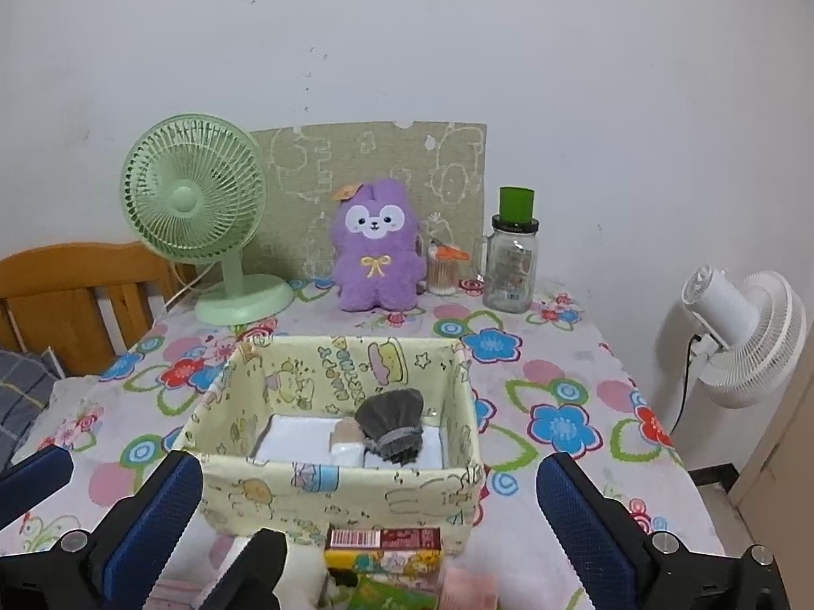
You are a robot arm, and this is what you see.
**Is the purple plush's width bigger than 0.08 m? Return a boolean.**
True

